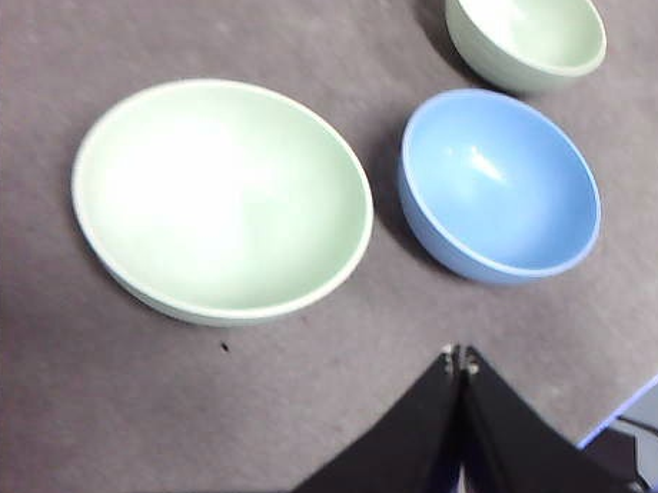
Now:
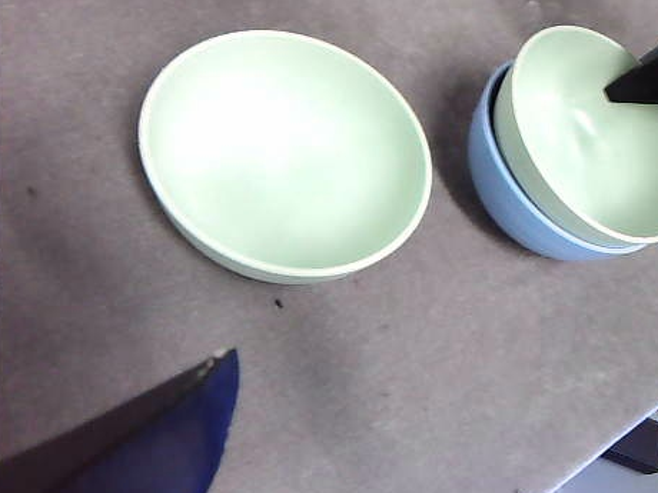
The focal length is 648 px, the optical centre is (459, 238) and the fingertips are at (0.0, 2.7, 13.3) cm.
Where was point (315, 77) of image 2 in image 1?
[253, 122]
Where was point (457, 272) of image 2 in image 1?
[405, 301]
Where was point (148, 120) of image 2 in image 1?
[82, 174]
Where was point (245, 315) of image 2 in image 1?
[190, 361]
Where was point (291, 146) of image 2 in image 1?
[232, 190]
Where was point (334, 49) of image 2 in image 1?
[270, 94]
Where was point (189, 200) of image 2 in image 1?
[127, 251]
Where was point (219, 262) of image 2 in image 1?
[161, 310]
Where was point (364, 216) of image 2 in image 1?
[308, 252]
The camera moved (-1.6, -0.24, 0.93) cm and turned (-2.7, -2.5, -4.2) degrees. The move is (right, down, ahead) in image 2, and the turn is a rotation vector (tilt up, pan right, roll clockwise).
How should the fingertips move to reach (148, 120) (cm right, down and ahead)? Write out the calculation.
In image 1: (82, 174)
Lens distortion: small
Without the rotation = (82, 174) rotated by (2.7, 2.5, 4.2) degrees = (123, 119)
Shift in x = 123 - 148 = -25 px
Pixels from centre = 123 - 459 = -336 px
Depth = (focal length * move right - pixels from centre * move ahead) / shift = (648 * (-1.6) - (-336) * 0.93) / (-25) = (-1036.8 - (-312.48)) / (-25) = -724.32 / (-25) = 29.0 cm
Right of the camera = (x - centre x) * depth / focal length = (148 - 459) * 29.0 / 648 = -13.9 cm
Down from the camera = (y - centre y) * depth / focal length = (120 - 238) * 29.0 / 648 = -5.3 cm
From the fingertips = (right, down, depth) - fingertips = (-13.9, -5.3, 29.0) - (0.0, 2.7, 13.3) = (-13.9, -8.0, 15.7) cm
Between the fingers? no
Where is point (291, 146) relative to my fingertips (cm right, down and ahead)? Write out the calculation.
In image 1: (232, 190)
Lens distortion: small
Without the rotation = (232, 190) rotated by (2.7, 2.5, 4.2) degrees = (267, 145)
Shift in x = 267 - 291 = -24 px
Pixels from centre = 267 - 459 = -192 px
Depth = (focal length * move right - pixels from centre * move ahead) / shift = (648 * (-1.6) - (-192) * 0.93) / (-24) = (-1036.8 - (-178.56)) / (-24) = -858.24 / (-24) = 35.8 cm
Right of the camera = (x - centre x) * depth / focal length = (291 - 459) * 35.8 / 648 = -9.3 cm
Down from the camera = (y - centre y) * depth / focal length = (146 - 238) * 35.8 / 648 = -5.1 cm
From the fingertips = (right, down, depth) - fingertips = (-9.3, -5.1, 35.8) - (0.0, 2.7, 13.3) = (-9.3, -7.8, 22.5) cm
Between the fingers? no
